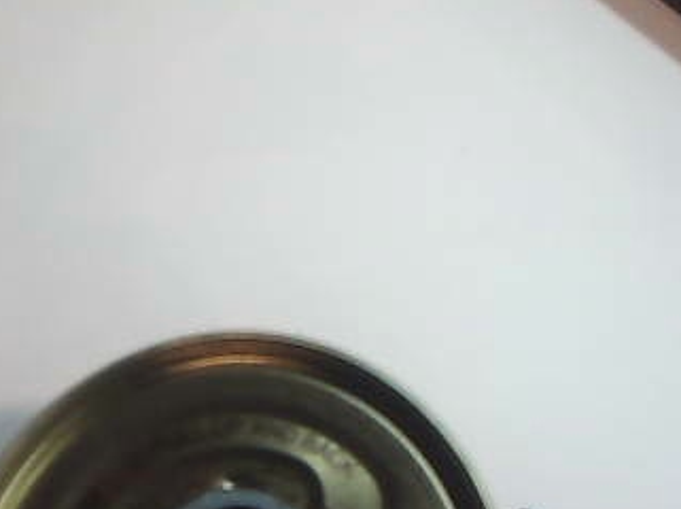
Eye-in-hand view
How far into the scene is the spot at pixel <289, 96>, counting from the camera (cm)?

20.8 centimetres.

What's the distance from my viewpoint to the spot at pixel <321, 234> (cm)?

19.4 centimetres.

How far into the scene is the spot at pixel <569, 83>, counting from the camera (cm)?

21.5 centimetres.

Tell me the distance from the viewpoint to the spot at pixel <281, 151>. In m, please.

0.202 metres.

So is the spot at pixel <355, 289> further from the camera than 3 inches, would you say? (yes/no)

Yes.

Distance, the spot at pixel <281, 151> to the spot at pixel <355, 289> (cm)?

3.5 centimetres.

